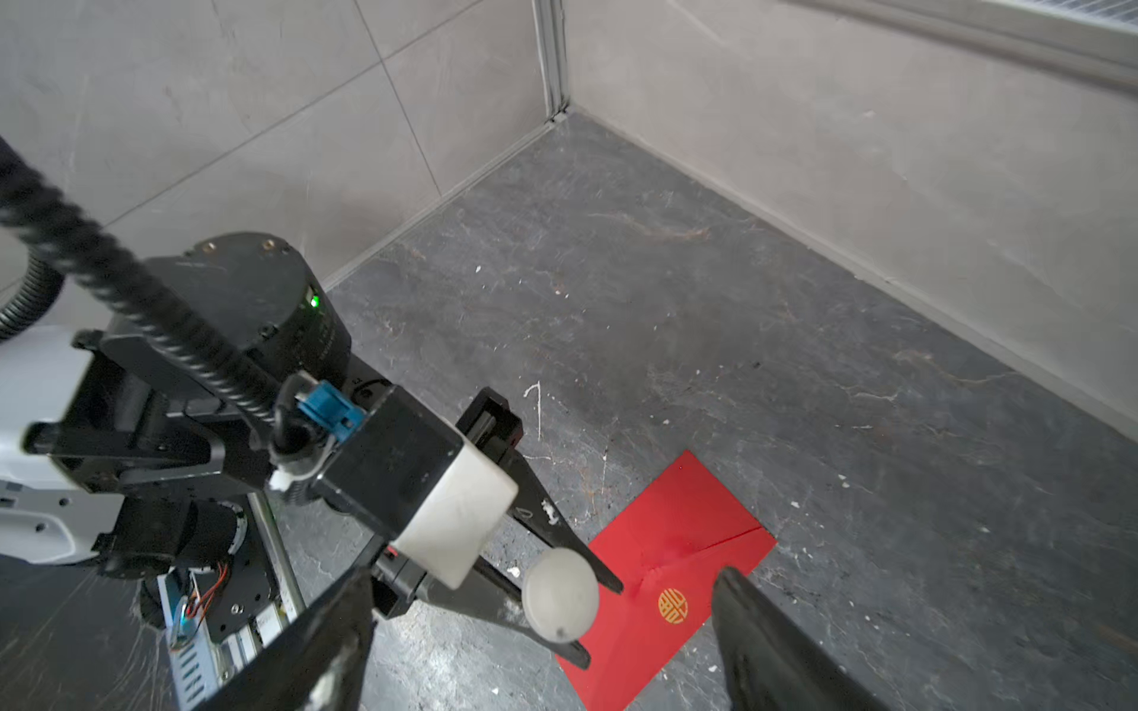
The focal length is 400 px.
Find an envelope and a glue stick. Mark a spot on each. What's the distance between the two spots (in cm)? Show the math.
Envelope: pixel (677, 554), depth ≈ 38.0 cm
Glue stick: pixel (559, 596), depth ≈ 13.0 cm
Gap across the image ≈ 16.1 cm
Depth gap = 38.0 - 13.0 = 25.0 cm
Total distance = sqrt(gap across the image^2 + depth gap^2) = sqrt(16.1^2 + 25.0^2) = 29.7 cm
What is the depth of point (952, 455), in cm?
38.2
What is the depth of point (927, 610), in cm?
33.4
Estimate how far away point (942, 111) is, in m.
0.364
